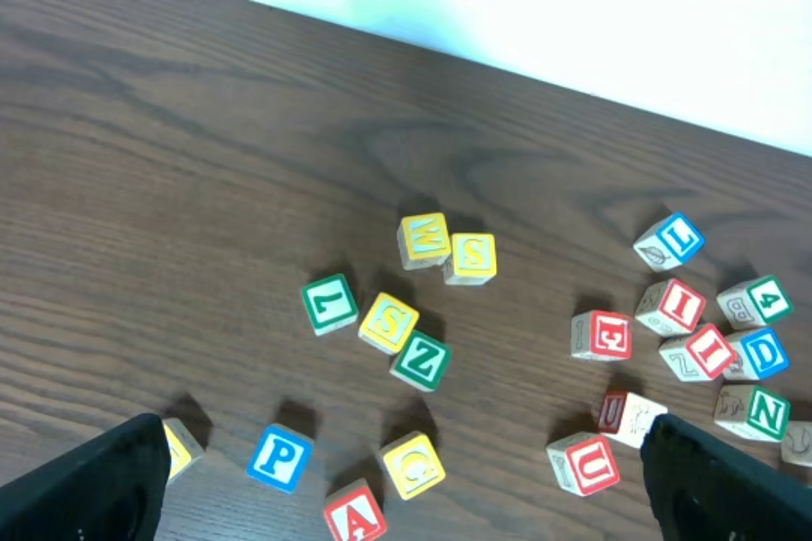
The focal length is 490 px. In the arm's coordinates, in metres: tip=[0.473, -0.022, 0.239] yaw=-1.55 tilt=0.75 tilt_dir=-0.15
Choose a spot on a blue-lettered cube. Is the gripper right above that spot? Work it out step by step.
Blue-lettered cube: pixel (283, 453)
Spot straight below the gripper: (343, 421)
Error right in the image ≈ -0.036 m
Error up in the image ≈ -0.017 m
Image right, in the arm's axes = (cos(yaw), sin(yaw)) = (cos(-1.55), sin(-1.55)) = (0.021, -1.000)
Image up, in the arm's axes = (-sin(yaw), cos(yaw)) = (1.000, 0.021)
Move = error right × image right + error up × image up = -0.036 × (0.021, -1.000) + (-0.017) × (1.000, 0.021) = (-0.018, 0.036) m
New position = tip + move = (0.473, -0.022) + (-0.018, 0.036) = (0.455, 0.014) m
Distance to move = √((-0.018)² + 0.036²) = 0.040 m
Lined up (within 0.02 m)? 0.040 ≥ 0.02, so no
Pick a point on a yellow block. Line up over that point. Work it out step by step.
Yellow block: pixel (409, 457)
Spot straight below the gripper: (343, 421)
Error right in the image ≈ 0.040 m
Error up in the image ≈ -0.021 m
Image right, in the arm's axes = (cos(yaw), sin(yaw)) = (cos(-1.55), sin(-1.55)) = (0.021, -1.000)
Image up, in the arm's axes = (-sin(yaw), cos(yaw)) = (1.000, 0.021)
Move = error right × image right + error up × image up = 0.040 × (0.021, -1.000) + (-0.021) × (1.000, 0.021) = (-0.020, -0.040) m
New position = tip + move = (0.473, -0.022) + (-0.020, -0.040) = (0.453, -0.062) m
Distance to move = √((-0.020)² + (-0.040)²) = 0.045 m
Lined up to begin with (within 0.02 m)? 0.045 ≥ 0.02, so no
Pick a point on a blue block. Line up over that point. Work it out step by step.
Blue block: pixel (677, 232)
Spot straight below the gripper: (343, 421)
Error right in the image ≈ 0.240 m
Error up in the image ≈ 0.135 m
Image right, in the arm's axes = (cos(yaw), sin(yaw)) = (cos(-1.55), sin(-1.55)) = (0.021, -1.000)
Image up, in the arm's axes = (-sin(yaw), cos(yaw)) = (1.000, 0.021)
Move = error right × image right + error up × image up = 0.240 × (0.021, -1.000) + 0.135 × (1.000, 0.021) = (0.140, -0.237) m
New position = tip + move = (0.473, -0.022) + (0.140, -0.237) = (0.613, -0.259) m
Distance to move = √(0.140² + (-0.237)²) = 0.275 m
Lined up to begin with (within 0.02 m)? 0.275 ≥ 0.02, so no
